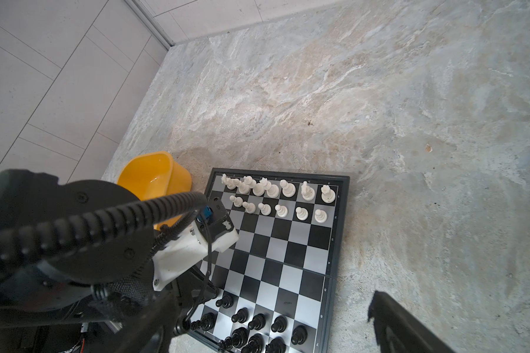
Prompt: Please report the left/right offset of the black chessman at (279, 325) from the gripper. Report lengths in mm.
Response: 11 millimetres right

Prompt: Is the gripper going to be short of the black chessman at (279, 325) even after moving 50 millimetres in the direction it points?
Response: yes

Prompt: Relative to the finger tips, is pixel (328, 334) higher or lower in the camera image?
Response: lower

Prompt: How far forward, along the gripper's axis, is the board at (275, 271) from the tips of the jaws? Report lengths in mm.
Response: around 133 millimetres

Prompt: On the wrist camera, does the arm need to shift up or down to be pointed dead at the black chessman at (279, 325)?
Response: down

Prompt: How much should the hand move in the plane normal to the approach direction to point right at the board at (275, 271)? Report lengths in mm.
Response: 7 millimetres right, 126 millimetres down

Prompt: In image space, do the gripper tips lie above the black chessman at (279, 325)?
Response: yes

